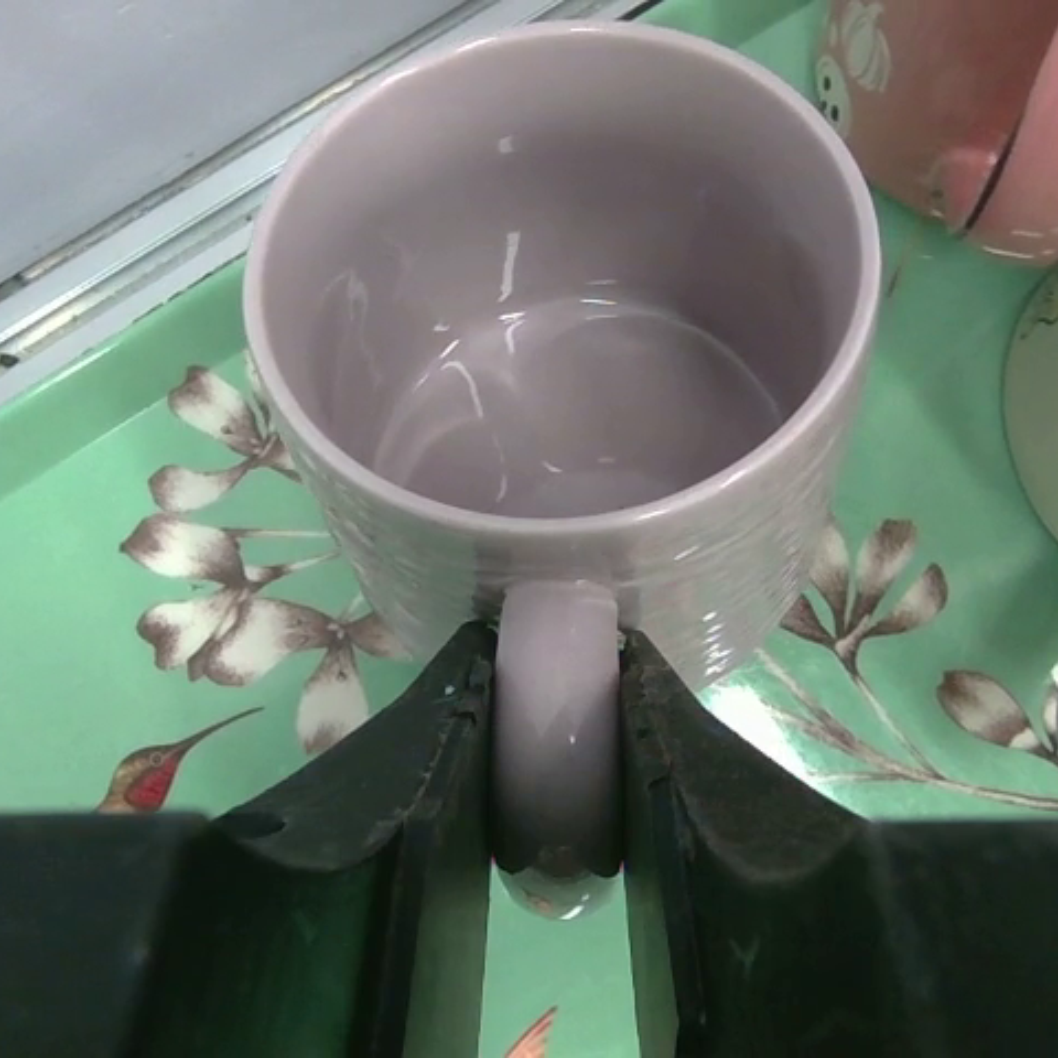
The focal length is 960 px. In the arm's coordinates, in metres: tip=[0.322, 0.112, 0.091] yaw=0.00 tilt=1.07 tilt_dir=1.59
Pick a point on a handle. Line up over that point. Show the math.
Handle: pixel (558, 633)
Spot straight below the gripper: (556, 651)
Gap right in the picture ~ 0.001 m
Gap up in the picture ~ 0.000 m
Picture right, in the arm's axes = (cos(yaw), sin(yaw)) = (cos(0.00), sin(0.00)) = (1.000, 0.000)
Picture up, in the arm's axes = (-sin(yaw), cos(yaw)) = (0.000, 1.000)
Move = gap right * picture right + gap up * picture up = 0.001 * (1.000, 0.000) + 0.000 * (0.000, 1.000) = (0.001, 0.000) m
Target = tip + move = (0.322, 0.112) + (0.001, 0.000) = (0.323, 0.112) m
Length of the move = sqrt(0.001**2 + 0.000**2) = 0.001 m
Lined up to begin with (within 0.02 m)? 0.001 < 0.02, so yes
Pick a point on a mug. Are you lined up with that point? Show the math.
Mug: pixel (565, 265)
Spot straight below the gripper: (556, 651)
Gap right in the picture ~ 0.000 m
Gap up in the picture ~ 0.070 m
Picture right, in the arm's axes = (cos(yaw), sin(yaw)) = (cos(0.00), sin(0.00)) = (1.000, 0.000)
Picture up, in the arm's axes = (-sin(yaw), cos(yaw)) = (0.000, 1.000)
Move = gap right * picture right + gap up * picture up = 0.000 * (1.000, 0.000) + 0.070 * (0.000, 1.000) = (0.000, 0.070) m
Target = tip + move = (0.322, 0.112) + (0.000, 0.070) = (0.322, 0.182) m
Length of the move = sqrt(0.000**2 + 0.070**2) = 0.070 m
Lined up (within 0.02 m)? 0.070 >= 0.02, so no
